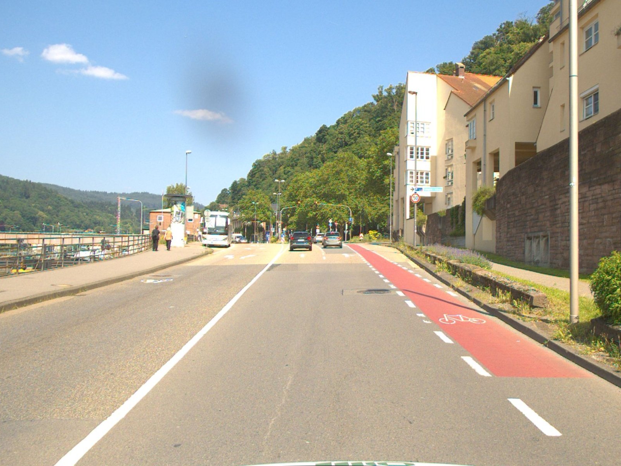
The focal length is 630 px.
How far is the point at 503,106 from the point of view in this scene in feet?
118

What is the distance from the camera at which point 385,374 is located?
260 inches

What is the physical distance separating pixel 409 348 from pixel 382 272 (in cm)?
1442

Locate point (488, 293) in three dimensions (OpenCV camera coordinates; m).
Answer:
(3.86, 1.25, 13.48)

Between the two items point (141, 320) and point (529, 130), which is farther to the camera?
point (529, 130)

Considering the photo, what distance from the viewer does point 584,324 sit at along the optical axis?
889 centimetres

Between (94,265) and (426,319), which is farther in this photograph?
(94,265)

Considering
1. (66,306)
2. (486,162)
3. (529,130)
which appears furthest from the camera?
(486,162)

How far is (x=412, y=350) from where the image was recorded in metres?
8.00

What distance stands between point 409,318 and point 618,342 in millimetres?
4105

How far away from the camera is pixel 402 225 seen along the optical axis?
74.5m

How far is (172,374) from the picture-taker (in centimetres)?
683

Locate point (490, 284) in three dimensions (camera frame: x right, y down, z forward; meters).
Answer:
(4.12, 1.13, 14.25)

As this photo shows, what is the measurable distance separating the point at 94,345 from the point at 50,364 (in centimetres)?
123

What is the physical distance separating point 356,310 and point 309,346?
3625 mm

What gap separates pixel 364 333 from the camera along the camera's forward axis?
9.33 meters

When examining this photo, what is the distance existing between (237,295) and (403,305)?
14.2 feet

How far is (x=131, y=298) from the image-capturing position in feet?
49.6

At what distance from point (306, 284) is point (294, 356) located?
10.1 metres

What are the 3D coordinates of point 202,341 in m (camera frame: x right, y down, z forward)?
(-1.51, 1.44, 8.78)

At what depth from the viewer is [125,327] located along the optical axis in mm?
10396

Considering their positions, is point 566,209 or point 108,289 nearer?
point 108,289

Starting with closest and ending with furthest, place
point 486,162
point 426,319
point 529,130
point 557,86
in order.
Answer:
point 426,319 < point 557,86 < point 529,130 < point 486,162
